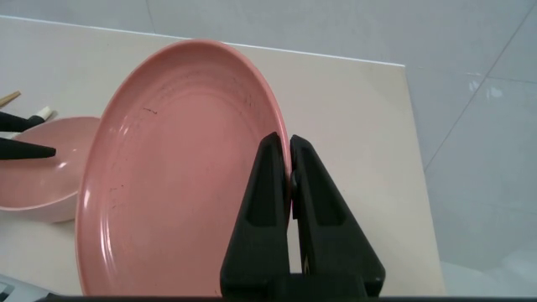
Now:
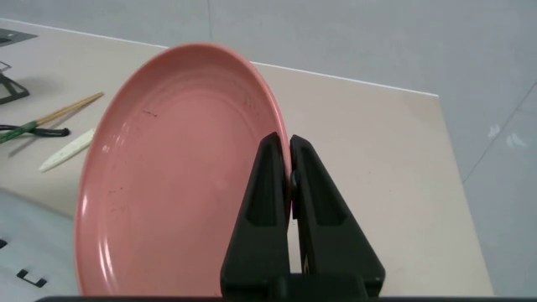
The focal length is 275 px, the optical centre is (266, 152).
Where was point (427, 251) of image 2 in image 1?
hidden
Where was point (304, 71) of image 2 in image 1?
[256, 47]
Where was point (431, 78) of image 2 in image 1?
[394, 46]
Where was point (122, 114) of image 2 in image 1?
moved
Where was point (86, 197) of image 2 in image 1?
moved
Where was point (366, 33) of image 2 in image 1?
out of view
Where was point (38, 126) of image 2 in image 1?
out of view
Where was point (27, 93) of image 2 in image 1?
out of view
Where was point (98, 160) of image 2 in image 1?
moved
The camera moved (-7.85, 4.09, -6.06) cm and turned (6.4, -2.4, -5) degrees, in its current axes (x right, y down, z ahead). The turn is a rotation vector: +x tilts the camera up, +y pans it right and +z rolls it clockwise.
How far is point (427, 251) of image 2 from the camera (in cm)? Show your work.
Same point in image 1: hidden, so can't triangulate
Depth ≈ 32.4 cm
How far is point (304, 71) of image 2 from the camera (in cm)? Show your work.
Same point in image 1: (256, 47)
Lens distortion: small
Corrected for the turn = (256, 47) rotated by (-6.4, 2.4, 5) degrees = (275, 81)
Shift in x = 275 − 304 = -29 px
Pixels from centre = 275 − 266 = 9 px
Depth = (focal length × move right − pixels from centre × move ahead) / shift = (275 × (-7.85) − 9 × (-6.06)) / (-29) = (-2158.75 − (-54.54)) / (-29) = -2104.21 / (-29) = 72.6 cm
